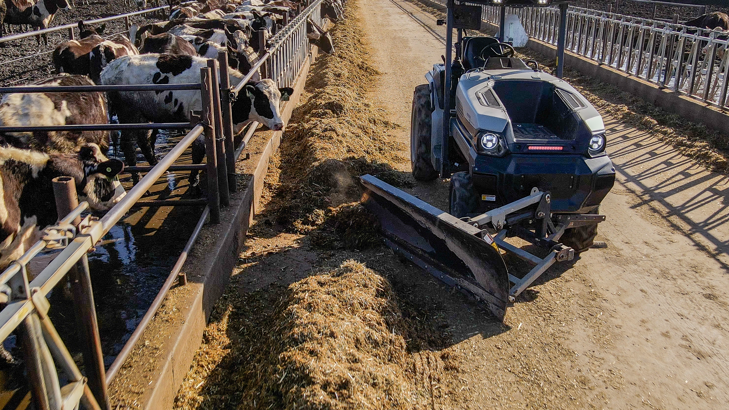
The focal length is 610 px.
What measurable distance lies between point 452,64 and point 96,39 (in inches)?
287

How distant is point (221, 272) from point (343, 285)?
3.66 feet

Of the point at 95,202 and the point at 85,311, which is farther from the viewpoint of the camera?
the point at 95,202

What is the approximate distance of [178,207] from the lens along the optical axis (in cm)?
730

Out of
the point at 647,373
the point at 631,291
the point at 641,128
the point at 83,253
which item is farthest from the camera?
the point at 641,128

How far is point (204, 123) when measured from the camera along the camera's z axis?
17.3 feet

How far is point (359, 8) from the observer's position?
41471mm

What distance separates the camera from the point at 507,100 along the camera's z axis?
6.81 m

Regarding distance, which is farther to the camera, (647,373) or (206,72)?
(206,72)

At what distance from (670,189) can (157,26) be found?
1192 cm

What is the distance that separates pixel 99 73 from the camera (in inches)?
411

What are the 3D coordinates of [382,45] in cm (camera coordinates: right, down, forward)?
(66, -577, 2231)

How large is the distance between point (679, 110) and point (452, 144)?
7.06 metres

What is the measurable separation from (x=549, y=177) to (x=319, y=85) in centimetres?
925

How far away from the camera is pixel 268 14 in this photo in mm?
17495

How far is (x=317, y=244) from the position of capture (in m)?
6.27

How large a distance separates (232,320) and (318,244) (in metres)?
1.59

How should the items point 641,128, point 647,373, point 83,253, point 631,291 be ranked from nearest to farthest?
point 83,253
point 647,373
point 631,291
point 641,128

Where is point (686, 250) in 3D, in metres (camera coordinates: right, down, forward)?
(3.33, 0.47, 6.34)

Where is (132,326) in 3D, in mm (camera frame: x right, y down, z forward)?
(-1775, 931, 4661)

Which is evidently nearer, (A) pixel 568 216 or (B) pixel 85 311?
(B) pixel 85 311

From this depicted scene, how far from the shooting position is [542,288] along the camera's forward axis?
18.2 ft

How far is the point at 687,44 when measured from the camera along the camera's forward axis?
15.0 m
